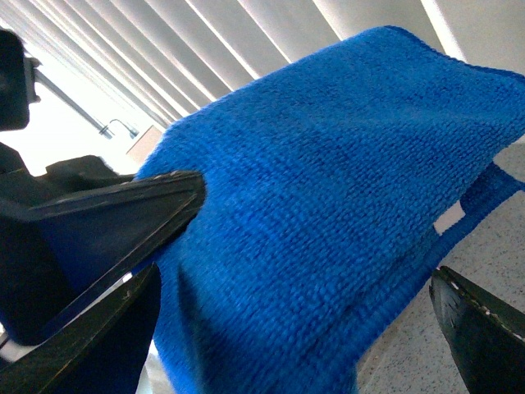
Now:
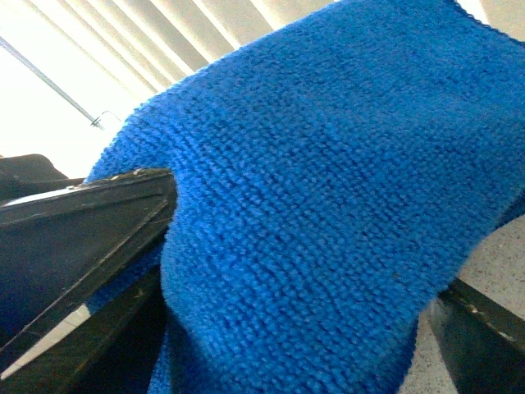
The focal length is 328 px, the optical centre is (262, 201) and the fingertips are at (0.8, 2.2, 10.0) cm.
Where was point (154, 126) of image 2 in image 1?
[190, 139]
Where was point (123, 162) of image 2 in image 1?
[164, 165]
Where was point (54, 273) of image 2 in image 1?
[110, 247]
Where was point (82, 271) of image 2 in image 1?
[132, 245]
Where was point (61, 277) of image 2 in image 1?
[115, 249]
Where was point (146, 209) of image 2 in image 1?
[180, 201]
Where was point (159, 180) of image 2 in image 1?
[190, 179]
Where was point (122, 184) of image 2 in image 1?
[163, 182]
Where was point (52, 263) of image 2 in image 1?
[110, 240]
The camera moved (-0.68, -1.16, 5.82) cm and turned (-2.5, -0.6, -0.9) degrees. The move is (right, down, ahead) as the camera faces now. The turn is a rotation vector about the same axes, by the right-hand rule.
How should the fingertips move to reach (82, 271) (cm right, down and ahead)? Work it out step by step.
In image 1: (132, 245)
Lens distortion: small
With the camera's turn undone = (132, 245) rotated by (2.5, 0.6, 0.9) degrees = (136, 228)
Parallax in x = 136 − 82 = 54 px
Pixels from centre = 136 − 262 = -126 px
Depth = (focal length × move right − pixels from centre × move ahead) / parallax = (328 × (-0.68) − (-126) × 5.82) / 54 = (-223.04 − (-733.32)) / 54 = 510.28 / 54 = 9.4 cm
Right of the camera = (x − centre x) × depth / focal length = (82 − 262) × 9.4 / 328 = -5.2 cm
Down from the camera = (y − centre y) × depth / focal length = (271 − 201) × 9.4 / 328 = 2.0 cm
Offset = (right, down, depth) − fingertips = (-5.2, 2.0, 9.4) − (0.8, 2.2, 10.0) = (-6.0, -0.2, -0.6) cm
Between the fingers? no
